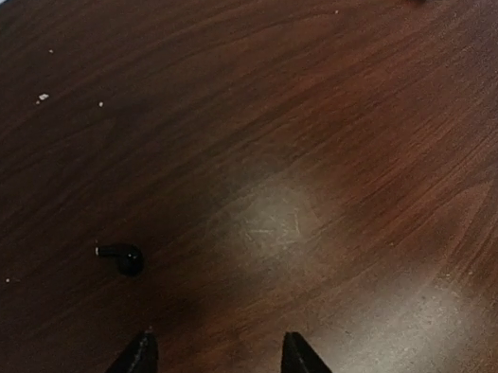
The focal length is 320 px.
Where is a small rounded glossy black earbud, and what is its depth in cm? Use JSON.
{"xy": [130, 258], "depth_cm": 17.8}
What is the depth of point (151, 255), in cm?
18.6
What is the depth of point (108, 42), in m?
0.233
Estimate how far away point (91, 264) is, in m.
0.186
